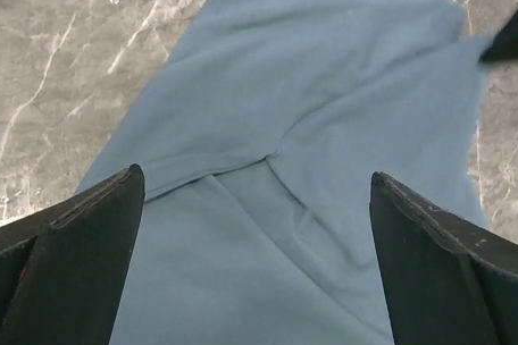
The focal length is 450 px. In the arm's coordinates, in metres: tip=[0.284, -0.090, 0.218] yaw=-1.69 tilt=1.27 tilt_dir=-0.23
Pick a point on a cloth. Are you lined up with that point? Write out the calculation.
Cloth: pixel (322, 73)
Going straight down, the gripper lands at: (171, 244)
Error right in the image ~ 0.123 m
Error up in the image ~ 0.162 m
Image right, in the arm's axes = (cos(yaw), sin(yaw)) = (cos(-1.69), sin(-1.69)) = (-0.119, -0.993)
Image up, in the arm's axes = (-sin(yaw), cos(yaw)) = (0.993, -0.119)
Move = error right * image right + error up * image up = 0.123 * (-0.119, -0.993) + 0.162 * (0.993, -0.119) = (0.146, -0.141) m
New position = tip + move = (0.284, -0.090) + (0.146, -0.141) = (0.430, -0.231) m
Length of the move = sqrt(0.146**2 + (-0.141)**2) = 0.203 m
Lined up (within 0.02 m)? 0.203 >= 0.02, so no
